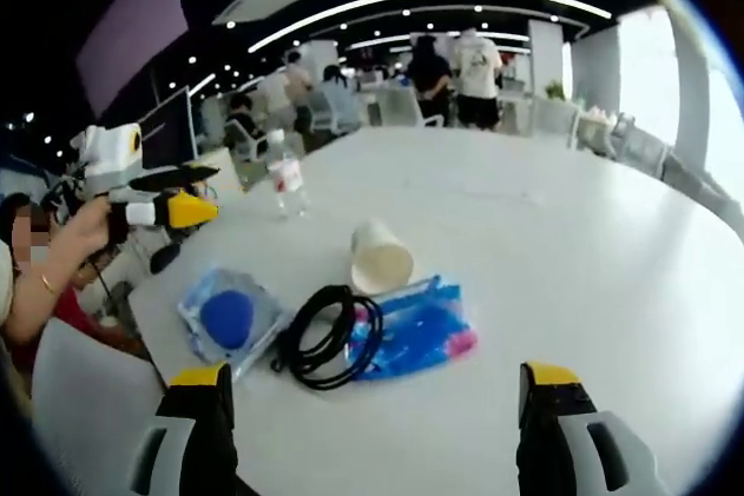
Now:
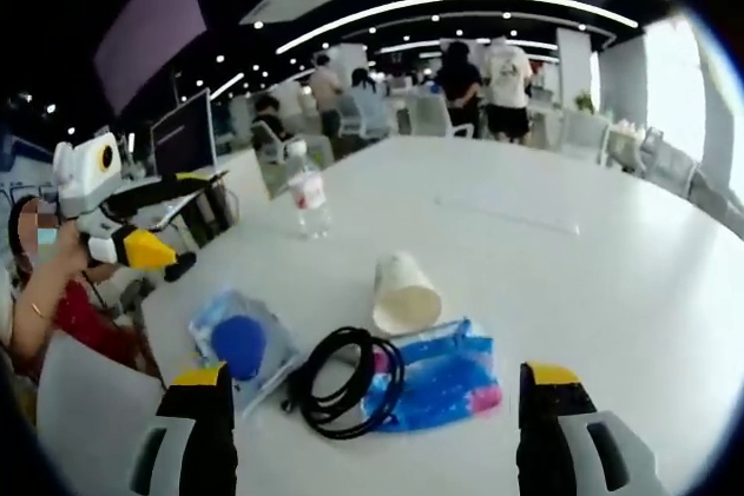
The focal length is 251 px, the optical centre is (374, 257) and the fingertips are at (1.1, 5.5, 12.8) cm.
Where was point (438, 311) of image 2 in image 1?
[410, 268]
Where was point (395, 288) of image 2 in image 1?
[370, 245]
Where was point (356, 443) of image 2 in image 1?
[340, 391]
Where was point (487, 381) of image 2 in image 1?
[459, 326]
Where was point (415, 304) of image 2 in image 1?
[388, 262]
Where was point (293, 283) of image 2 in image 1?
[276, 258]
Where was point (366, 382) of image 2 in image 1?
[348, 331]
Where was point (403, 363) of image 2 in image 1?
[382, 314]
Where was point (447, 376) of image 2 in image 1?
[421, 322]
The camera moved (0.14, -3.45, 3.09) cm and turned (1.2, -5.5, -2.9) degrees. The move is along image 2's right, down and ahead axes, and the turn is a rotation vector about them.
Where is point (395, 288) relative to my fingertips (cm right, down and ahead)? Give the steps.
Match in image 1: (370, 245)
Lens distortion: small
Without the rotation = (370, 245) rotated by (-1.2, 5.5, 2.9) degrees = (395, 251)
Parallax in y = 251 − 288 = -37 px
Pixels from centre = 251 − 257 = -6 px
Depth = (focal length × move down − pixels from centre × move ahead) / parallax = (251 × (-3.45) − (-6) × 3.09) / (-37) = (-865.95 − (-18.54)) / (-37) = -847.41 / (-37) = 22.9 cm
Right of the camera = (x − centre x) × depth / focal length = (395 − 374) × 22.9 / 251 = 1.9 cm
Down from the camera = (y − centre y) × depth / focal length = (288 − 257) × 22.9 / 251 = 2.8 cm
From the fingertips = (right, down, depth) − fingertips = (1.9, 2.8, 22.9) − (1.1, 5.5, 12.8) = (0.8, -2.7, 10.1) cm
Between the fingers? no
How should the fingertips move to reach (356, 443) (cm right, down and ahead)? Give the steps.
Match in image 1: (340, 391)
Lens distortion: too large to triangulate
Depth by eye ≈ 17.4 cm
Right of the camera ≈ -1.5 cm
Down from the camera ≈ 16.2 cm
From the fingertips = (right, down, depth) − fingertips = (-1.5, 16.2, 17.4) − (1.1, 5.5, 12.8) = (-2.6, 10.7, 4.6) cm
Between the fingers? no
